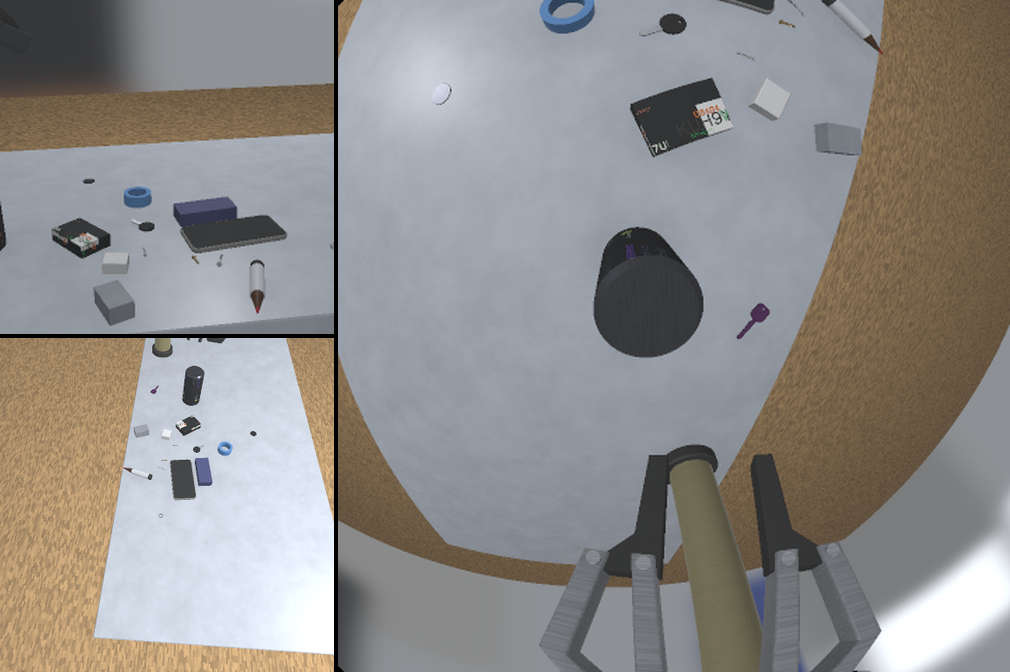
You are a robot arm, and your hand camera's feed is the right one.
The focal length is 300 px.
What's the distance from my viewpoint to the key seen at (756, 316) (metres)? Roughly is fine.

Around 0.33 metres.

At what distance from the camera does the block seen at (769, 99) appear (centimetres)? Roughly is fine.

Around 20 centimetres.

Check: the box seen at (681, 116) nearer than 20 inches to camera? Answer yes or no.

Yes.

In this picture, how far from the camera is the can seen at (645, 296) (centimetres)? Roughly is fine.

Around 16 centimetres.

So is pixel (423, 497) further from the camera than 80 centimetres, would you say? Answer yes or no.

No.

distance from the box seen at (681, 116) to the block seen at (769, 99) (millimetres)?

Around 88 millimetres.

